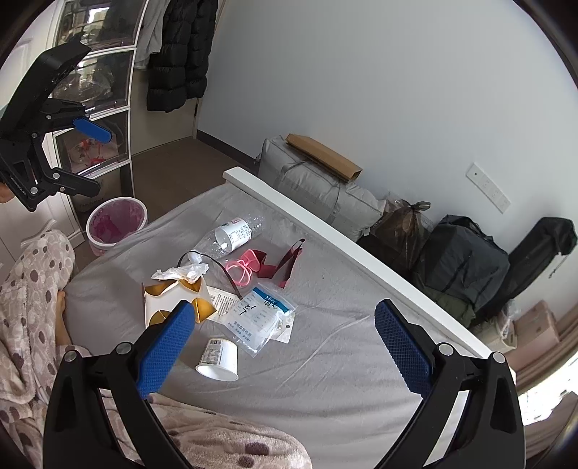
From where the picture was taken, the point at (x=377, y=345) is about 444 mm away.
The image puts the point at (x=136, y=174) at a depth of 1222 mm.
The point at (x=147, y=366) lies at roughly 62 mm from the camera.
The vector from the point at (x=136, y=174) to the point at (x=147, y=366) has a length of 1586 mm.
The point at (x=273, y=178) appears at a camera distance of 1116 mm.
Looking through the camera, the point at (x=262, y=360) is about 367 mm away.
